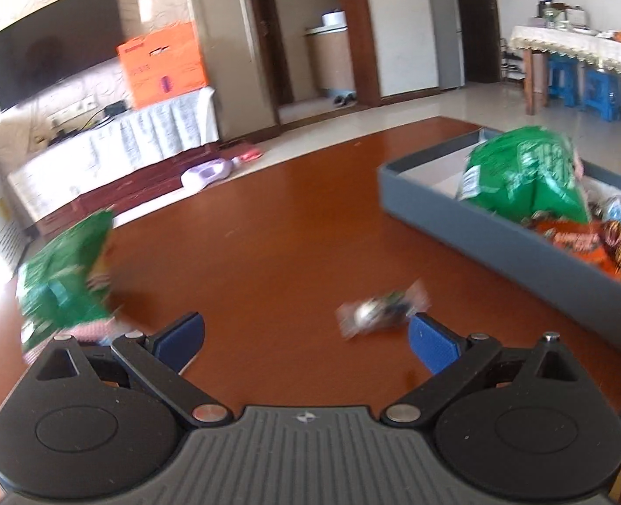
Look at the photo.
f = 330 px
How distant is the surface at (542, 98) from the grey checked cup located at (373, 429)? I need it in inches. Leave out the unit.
not in this picture

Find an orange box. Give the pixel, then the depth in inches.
(162, 68), 52.0 inches

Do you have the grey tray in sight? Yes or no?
yes

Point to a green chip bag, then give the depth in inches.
(64, 280), 7.1 inches

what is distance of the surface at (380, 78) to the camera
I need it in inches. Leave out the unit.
96.0

